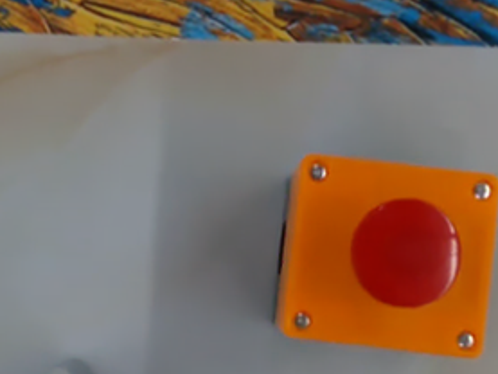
Width of the orange box please. In millimeters, please. A grasp on the orange box requires a jaw opening of about 81 millimeters.
